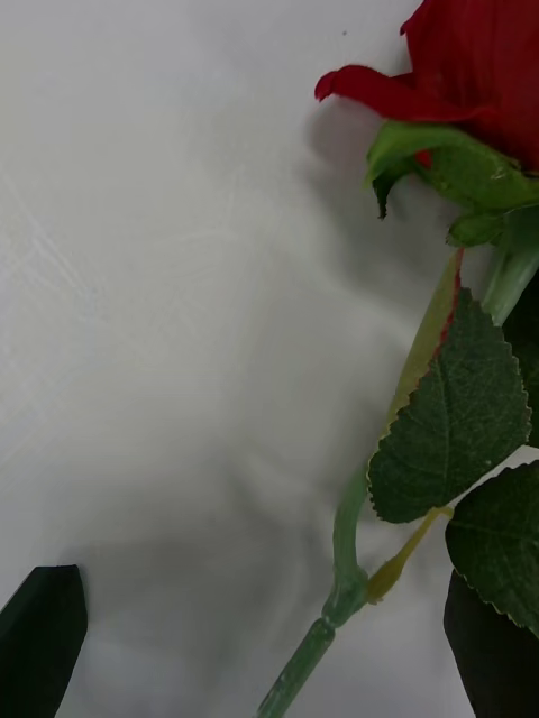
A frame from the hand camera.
Is the spot at x=416, y=591 nearer than 20 centimeters to the camera or not? Answer yes or no. Answer: yes
At what distance from the camera does the spot at x=142, y=8 appear? Answer: Somewhere near 9.3 centimeters.
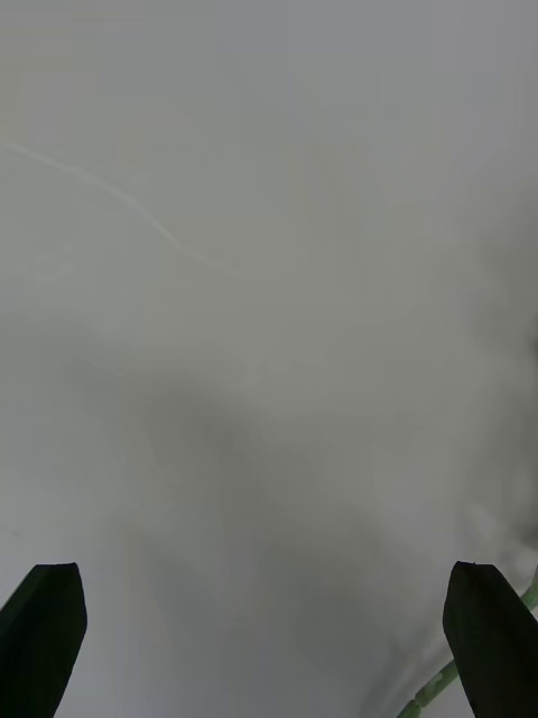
Is the spot at x=141, y=679 nearer than 10 centimeters to the camera or not? Answer yes or no. Answer: no
At what distance from the camera does the spot at x=461, y=213 appear? Answer: Somewhere near 15.2 centimeters.
